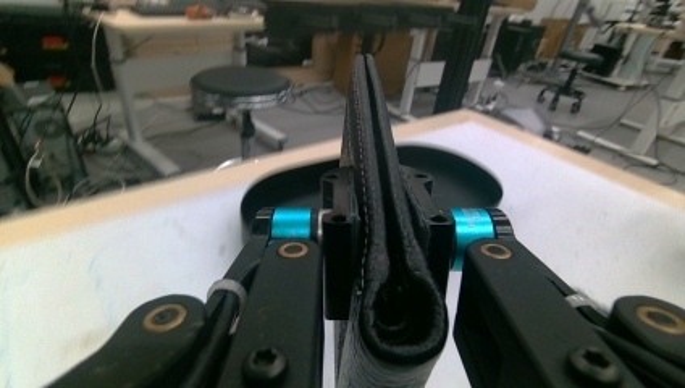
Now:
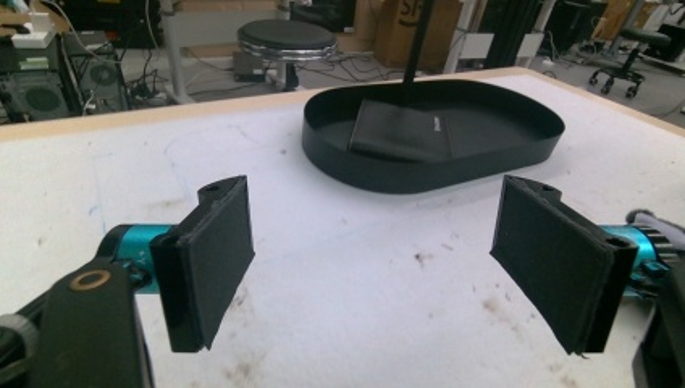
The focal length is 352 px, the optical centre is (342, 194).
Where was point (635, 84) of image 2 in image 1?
[578, 100]
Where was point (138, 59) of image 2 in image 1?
[88, 105]
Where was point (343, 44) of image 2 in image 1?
[301, 79]
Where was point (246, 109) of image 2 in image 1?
[185, 197]
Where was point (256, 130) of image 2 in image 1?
[193, 224]
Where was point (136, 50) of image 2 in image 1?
[87, 94]
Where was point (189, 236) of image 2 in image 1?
on the gripper
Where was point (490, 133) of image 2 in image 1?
[434, 199]
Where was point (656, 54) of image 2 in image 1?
[593, 71]
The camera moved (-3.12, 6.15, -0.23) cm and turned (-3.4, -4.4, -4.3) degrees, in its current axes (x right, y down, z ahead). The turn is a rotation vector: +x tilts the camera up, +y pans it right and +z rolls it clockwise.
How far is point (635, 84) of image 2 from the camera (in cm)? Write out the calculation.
In image 1: (578, 100)
Lens distortion: small
With the camera's turn undone = (578, 100) rotated by (3.4, 4.4, 4.3) degrees = (632, 92)
Shift in y = 92 − 84 = 8 px, too small to triangulate
Depth ≈ 285.4 cm
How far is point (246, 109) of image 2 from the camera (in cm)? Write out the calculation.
In image 1: (185, 197)
Lens distortion: small
With the camera's turn undone = (185, 197) rotated by (3.4, 4.4, 4.3) degrees = (217, 166)
Shift in y = 166 − 109 = 57 px
Pixels from centre = 166 − 194 = -28 px
Depth = (focal length × move down − pixels from centre × move ahead) ÷ shift = (352 × 6.15 − (-28) × (-0.23)) ÷ 57 = (2164.8 − 6.44) ÷ 57 = 2158.36 ÷ 57 = 37.9 cm
